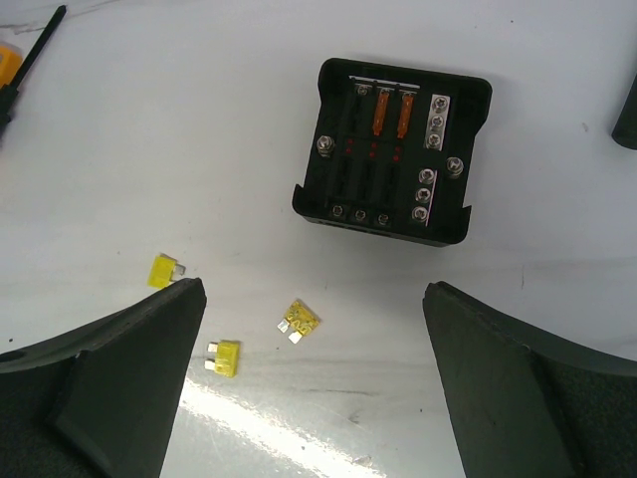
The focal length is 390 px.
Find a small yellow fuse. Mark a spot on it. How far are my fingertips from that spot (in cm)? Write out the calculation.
Where the fingertips would meet: at (306, 289), depth ≈ 14.9 cm
Small yellow fuse: at (226, 351), depth ≈ 22.9 cm
Ahead = object depth - fingertip depth = 22.9 - 14.9 = 8.0 cm
Right of the fingertips ≈ -5.0 cm
Down from the fingertips ≈ 4.6 cm
Distance = sqrt(ahead^2 + right^2 + down^2) = sqrt(8.0^2 + (-5.0)^2 + 4.6^2) = 10.5 cm
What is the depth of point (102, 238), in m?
0.247
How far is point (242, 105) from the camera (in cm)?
24.3
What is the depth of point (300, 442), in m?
0.222
